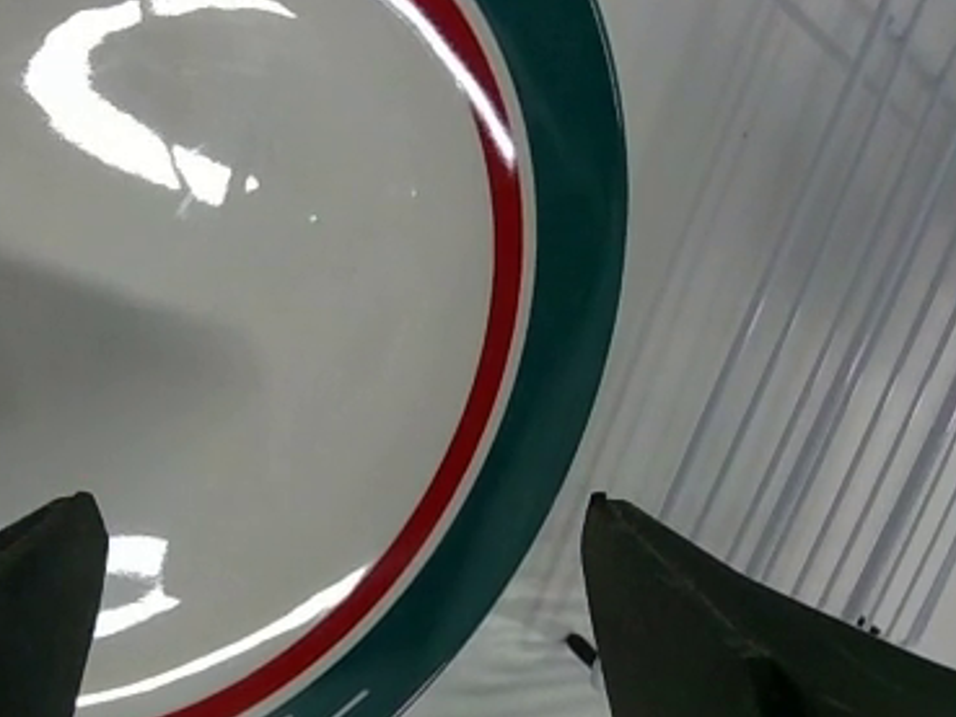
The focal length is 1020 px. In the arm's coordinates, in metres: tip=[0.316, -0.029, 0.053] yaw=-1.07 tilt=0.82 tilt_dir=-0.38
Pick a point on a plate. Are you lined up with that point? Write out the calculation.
Plate: at (133, 138)
Going straight down, the gripper lands at: (171, 417)
Gap right in the picture ≈ -0.003 m
Gap up in the picture ≈ 0.051 m
Picture right, in the arm's axes = (cos(yaw), sin(yaw)) = (cos(-1.07), sin(-1.07)) = (0.480, -0.877)
Picture up, in the arm's axes = (-sin(yaw), cos(yaw)) = (0.877, 0.480)
Move = gap right × picture right + gap up × picture up = -0.003 × (0.480, -0.877) + 0.051 × (0.877, 0.480) = (0.043, 0.027) m
Target = tip + move = (0.316, -0.029) + (0.043, 0.027) = (0.359, -0.002) m
Distance to move = √(0.043² + 0.027²) = 0.051 m
Lined up (within 0.02 m)? 0.051 ≥ 0.02, so no
